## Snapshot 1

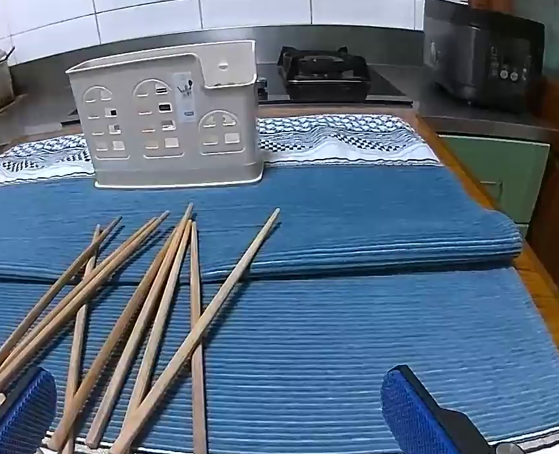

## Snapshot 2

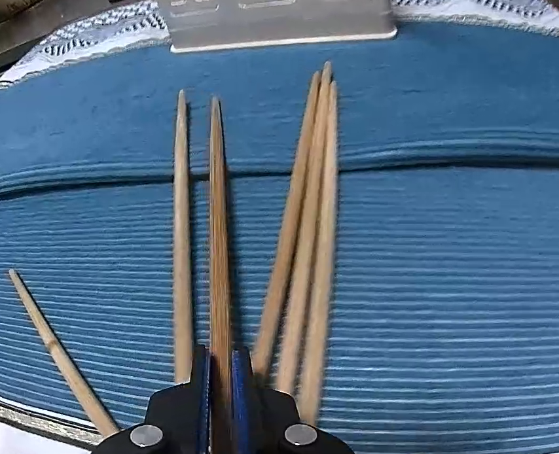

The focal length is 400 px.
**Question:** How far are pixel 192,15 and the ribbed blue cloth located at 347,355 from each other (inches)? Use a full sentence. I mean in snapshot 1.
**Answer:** The distance of pixel 192,15 from the ribbed blue cloth located at 347,355 is about 44.6in.

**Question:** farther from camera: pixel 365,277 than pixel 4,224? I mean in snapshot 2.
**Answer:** no

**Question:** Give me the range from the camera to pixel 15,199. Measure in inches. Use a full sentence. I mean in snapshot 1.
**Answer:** Pixel 15,199 has a depth from the camera of 16.5in.

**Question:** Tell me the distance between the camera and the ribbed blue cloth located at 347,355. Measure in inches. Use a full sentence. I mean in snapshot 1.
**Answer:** The range from the camera to the ribbed blue cloth located at 347,355 is 9.6in.

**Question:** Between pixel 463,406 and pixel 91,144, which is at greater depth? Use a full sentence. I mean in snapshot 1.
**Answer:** Ranking pixel 463,406 and pixel 91,144 by depth, the farther comes out as pixel 91,144.

